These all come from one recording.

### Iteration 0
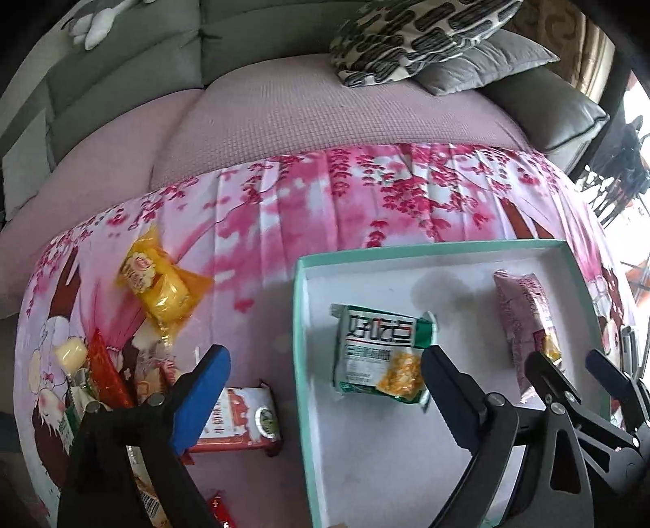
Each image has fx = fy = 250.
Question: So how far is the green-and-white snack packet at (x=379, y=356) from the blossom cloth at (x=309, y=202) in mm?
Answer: 158 mm

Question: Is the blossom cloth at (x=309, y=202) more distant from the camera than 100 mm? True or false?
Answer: true


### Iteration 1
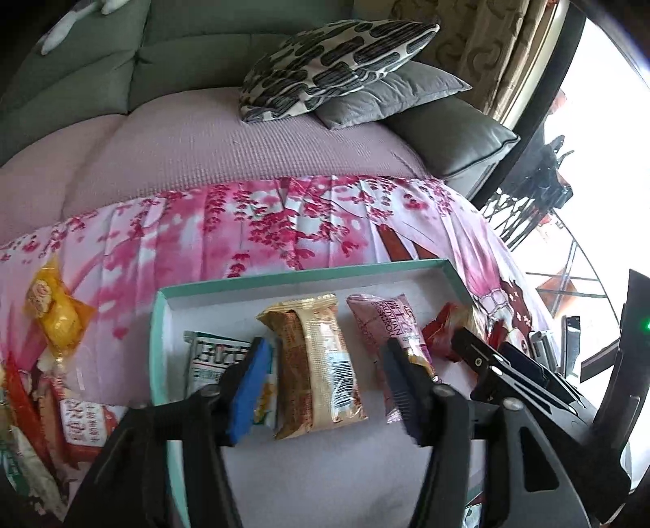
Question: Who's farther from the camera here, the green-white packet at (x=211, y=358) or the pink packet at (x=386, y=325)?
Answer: the pink packet

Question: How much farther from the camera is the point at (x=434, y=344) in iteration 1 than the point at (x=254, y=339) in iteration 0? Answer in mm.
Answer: 30 mm

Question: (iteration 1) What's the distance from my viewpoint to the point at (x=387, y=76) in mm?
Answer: 402 mm

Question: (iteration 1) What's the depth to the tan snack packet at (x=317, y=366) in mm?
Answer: 145 mm

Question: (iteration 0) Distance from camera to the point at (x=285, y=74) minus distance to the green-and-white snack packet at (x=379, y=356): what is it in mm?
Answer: 254 mm

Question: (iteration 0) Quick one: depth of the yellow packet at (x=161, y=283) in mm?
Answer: 158 mm

